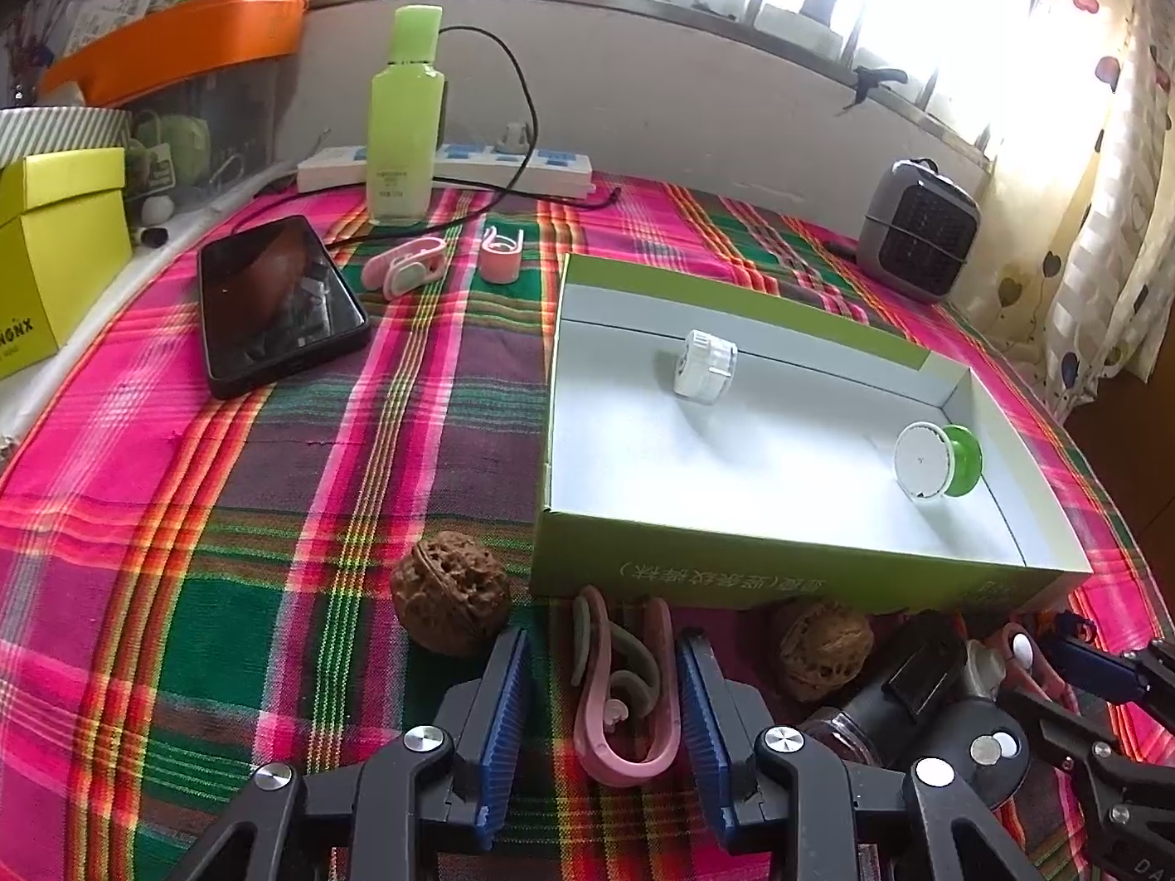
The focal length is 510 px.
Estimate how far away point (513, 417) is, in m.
0.180
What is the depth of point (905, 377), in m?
0.246
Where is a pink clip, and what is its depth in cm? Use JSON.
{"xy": [395, 272], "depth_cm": 20.6}
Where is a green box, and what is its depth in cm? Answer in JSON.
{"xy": [769, 493], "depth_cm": 18.1}
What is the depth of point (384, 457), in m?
0.158
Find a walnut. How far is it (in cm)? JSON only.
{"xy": [451, 591], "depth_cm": 11.0}
